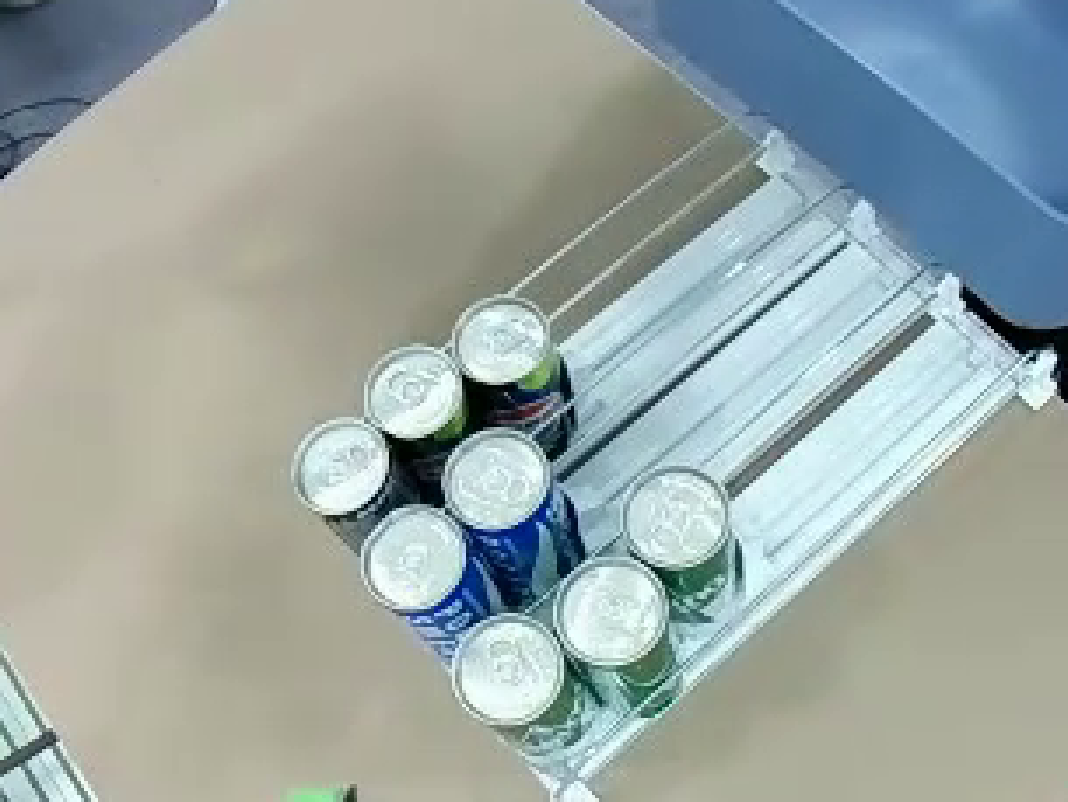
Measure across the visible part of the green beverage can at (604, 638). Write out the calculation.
Real size ≈ 5.0 cm
Opposite edges: (560, 646), (671, 628)
Size in the image = sqrt((671 - 560)^2 + (646 - 628)^2) = 112 px
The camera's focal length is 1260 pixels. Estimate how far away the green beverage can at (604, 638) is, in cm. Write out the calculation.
Distance = focal length * real size / size in the image = 1260 * 5.0 / 112 = 56.2 cm
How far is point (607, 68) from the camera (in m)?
0.86
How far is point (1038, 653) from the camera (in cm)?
68.5
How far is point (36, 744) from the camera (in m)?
0.80
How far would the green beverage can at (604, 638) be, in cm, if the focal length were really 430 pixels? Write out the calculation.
Distance = focal length * real size / size in the image = 430 * 5.0 / 112 = 19.2 cm
